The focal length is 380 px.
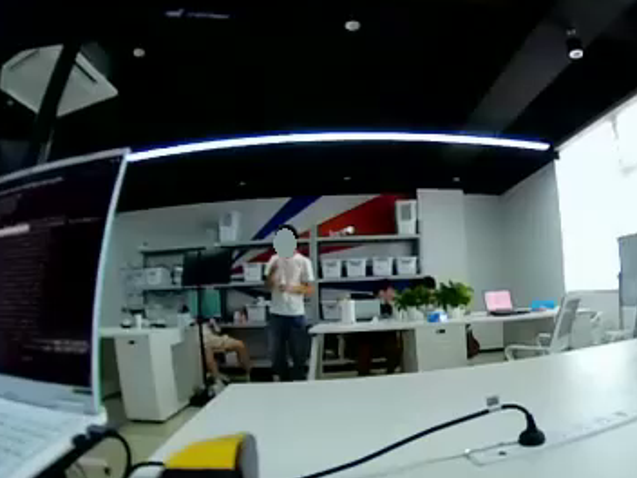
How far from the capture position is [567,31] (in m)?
2.022

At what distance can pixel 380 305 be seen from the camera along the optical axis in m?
3.562

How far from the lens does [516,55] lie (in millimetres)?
2450

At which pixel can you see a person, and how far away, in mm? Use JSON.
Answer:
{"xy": [286, 305], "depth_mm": 3306}

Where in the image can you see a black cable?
(391, 446)

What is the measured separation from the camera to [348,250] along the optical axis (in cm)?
533.1

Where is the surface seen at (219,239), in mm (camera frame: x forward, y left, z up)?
(5357, 1434, 13)

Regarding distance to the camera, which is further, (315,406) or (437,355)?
(437,355)

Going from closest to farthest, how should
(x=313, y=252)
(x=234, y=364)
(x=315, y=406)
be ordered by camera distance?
(x=315, y=406) < (x=234, y=364) < (x=313, y=252)

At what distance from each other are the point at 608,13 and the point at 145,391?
4462 mm

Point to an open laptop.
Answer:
(19, 285)

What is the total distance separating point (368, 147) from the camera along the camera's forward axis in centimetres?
468.9

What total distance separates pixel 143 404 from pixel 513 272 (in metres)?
4.885

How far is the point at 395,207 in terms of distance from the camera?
5.415m

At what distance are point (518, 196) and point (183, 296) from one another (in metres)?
4.875

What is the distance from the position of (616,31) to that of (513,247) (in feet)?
11.722

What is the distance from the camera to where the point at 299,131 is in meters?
3.690

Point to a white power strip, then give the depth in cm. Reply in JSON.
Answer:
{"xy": [554, 435], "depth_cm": 39.2}

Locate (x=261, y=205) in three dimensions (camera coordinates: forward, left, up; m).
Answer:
(5.577, 0.856, 0.490)

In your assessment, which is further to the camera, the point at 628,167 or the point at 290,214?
the point at 290,214

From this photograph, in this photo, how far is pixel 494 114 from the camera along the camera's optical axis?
3.435m
